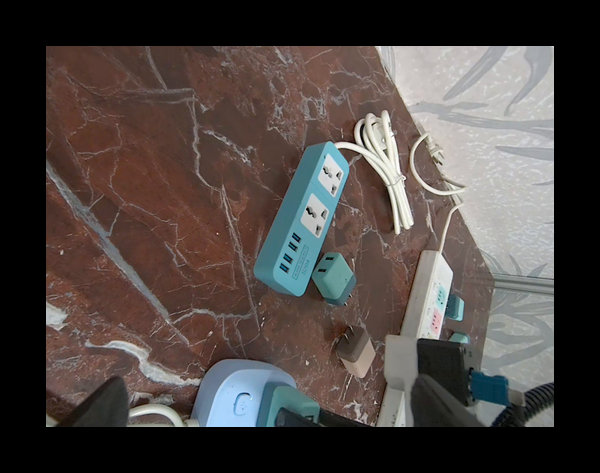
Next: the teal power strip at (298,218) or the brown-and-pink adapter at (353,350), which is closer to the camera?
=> teal power strip
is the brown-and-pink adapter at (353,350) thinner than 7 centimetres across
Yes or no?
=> yes
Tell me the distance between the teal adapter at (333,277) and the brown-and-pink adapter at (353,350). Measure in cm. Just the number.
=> 9.6
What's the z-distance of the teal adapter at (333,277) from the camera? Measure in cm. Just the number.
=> 33.9
